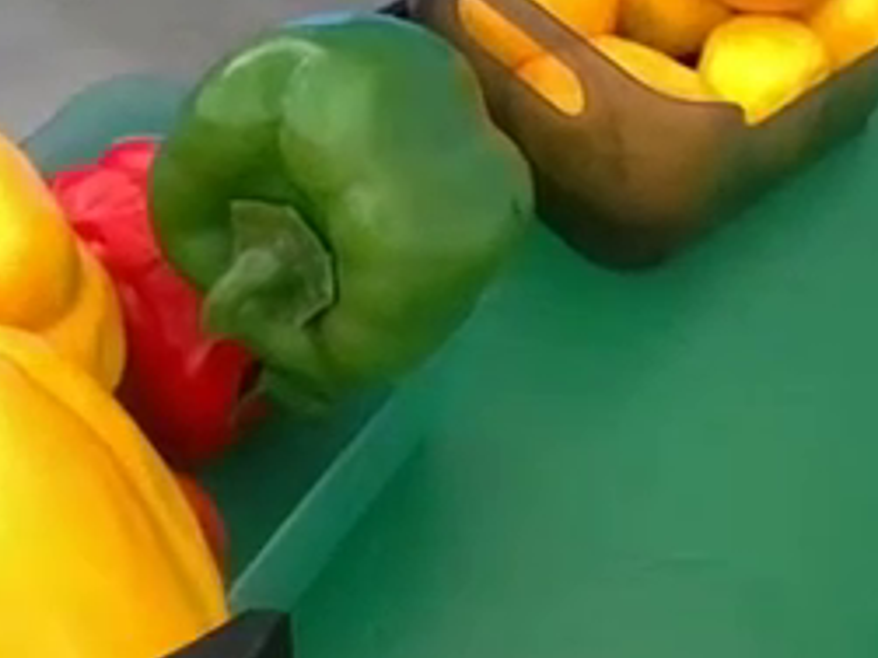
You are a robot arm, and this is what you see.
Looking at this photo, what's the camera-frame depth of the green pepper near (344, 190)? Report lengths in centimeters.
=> 22.3
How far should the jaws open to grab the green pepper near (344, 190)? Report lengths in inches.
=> 2.9
